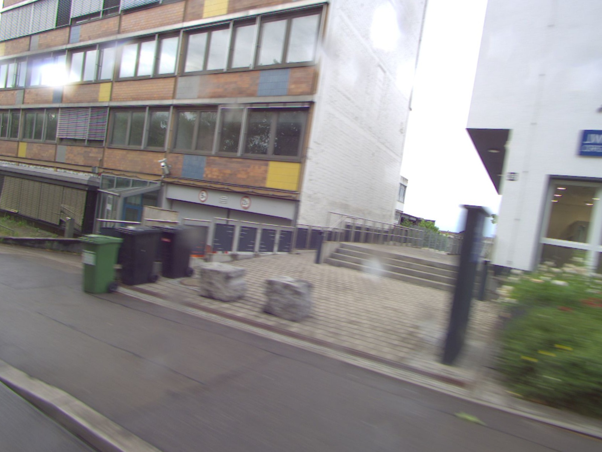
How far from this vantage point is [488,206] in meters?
4.20

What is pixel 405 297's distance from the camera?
8111 millimetres

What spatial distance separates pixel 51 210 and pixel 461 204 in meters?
23.2

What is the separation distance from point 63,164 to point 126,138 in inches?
178

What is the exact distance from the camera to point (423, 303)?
7702 millimetres

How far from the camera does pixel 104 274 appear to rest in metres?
6.25

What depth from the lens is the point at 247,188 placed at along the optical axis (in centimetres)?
1441

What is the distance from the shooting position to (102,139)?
19629mm

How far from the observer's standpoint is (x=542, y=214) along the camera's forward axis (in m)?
9.27

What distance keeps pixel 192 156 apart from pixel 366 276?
976cm

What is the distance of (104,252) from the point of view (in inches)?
243

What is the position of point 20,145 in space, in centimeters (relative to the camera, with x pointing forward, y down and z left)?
(2481, -506, 1834)

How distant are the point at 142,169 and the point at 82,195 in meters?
4.24

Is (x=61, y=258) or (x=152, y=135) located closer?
(x=61, y=258)

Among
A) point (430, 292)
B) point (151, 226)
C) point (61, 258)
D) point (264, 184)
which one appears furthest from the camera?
point (264, 184)

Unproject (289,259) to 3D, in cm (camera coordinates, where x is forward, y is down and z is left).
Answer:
(1147, 100, 34)

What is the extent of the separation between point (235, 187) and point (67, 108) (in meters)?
13.7

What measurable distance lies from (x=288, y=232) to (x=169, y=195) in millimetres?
7313

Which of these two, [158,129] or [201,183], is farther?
[158,129]

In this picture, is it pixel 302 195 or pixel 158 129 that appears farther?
pixel 158 129

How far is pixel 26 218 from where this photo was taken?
23.0 metres

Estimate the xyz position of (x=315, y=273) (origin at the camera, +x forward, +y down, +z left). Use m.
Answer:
(9.69, 1.20, -0.39)

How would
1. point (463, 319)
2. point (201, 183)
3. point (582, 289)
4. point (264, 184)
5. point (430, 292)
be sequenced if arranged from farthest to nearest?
point (201, 183)
point (264, 184)
point (430, 292)
point (582, 289)
point (463, 319)
